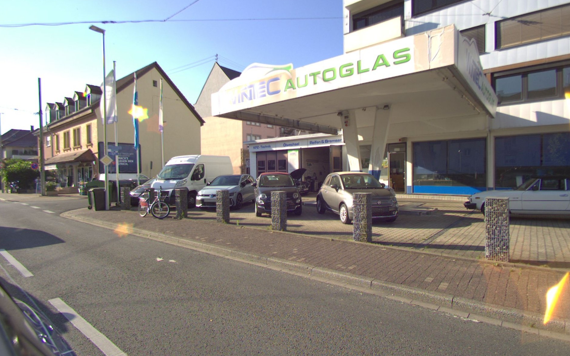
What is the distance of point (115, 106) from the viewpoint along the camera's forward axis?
52.1ft

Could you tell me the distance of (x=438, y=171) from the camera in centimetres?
1578

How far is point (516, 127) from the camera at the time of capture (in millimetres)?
13334

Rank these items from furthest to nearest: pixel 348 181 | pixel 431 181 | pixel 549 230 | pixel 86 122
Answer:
pixel 86 122, pixel 431 181, pixel 348 181, pixel 549 230

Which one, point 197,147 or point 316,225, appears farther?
point 197,147

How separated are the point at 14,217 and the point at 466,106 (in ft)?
64.4

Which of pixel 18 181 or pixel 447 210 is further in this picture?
pixel 18 181

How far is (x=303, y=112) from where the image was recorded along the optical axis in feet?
41.5

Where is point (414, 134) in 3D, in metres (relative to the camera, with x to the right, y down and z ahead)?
(6.75, -2.19, 15.72)

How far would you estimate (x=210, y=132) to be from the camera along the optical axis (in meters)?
45.3

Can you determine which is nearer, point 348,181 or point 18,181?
point 348,181

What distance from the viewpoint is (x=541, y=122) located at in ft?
41.2

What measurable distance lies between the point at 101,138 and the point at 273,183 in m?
22.2

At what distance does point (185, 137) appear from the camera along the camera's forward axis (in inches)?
1350

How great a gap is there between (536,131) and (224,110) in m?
13.3

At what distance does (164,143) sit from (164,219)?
2386 cm

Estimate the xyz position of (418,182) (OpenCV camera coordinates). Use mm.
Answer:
(7381, 237, 16707)

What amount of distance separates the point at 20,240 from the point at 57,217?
633cm

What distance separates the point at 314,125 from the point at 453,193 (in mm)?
7738

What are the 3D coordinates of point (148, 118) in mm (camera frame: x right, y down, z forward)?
(-14098, -5956, 30915)

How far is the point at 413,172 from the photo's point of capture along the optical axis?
653 inches

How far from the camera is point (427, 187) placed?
52.6 feet

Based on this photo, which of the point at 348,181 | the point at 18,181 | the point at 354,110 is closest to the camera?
the point at 348,181
